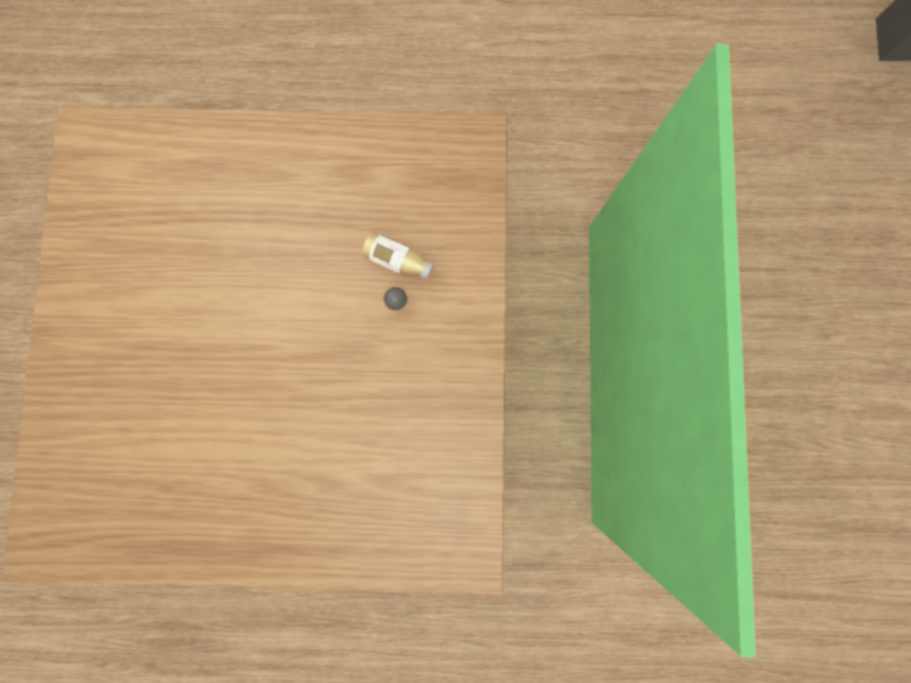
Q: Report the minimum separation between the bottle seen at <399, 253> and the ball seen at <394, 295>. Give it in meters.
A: Approx. 0.024 m
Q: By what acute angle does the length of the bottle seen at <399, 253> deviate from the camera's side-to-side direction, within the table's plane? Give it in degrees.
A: Approx. 25°
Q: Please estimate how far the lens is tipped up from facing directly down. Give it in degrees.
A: Approx. 7°
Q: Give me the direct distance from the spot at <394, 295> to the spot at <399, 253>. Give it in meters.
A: Approx. 0.074 m
